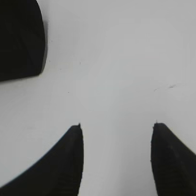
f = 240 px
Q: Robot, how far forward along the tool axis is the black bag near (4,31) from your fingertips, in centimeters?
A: Around 25.5 cm.
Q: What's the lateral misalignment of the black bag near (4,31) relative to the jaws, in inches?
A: 6.3 in left.
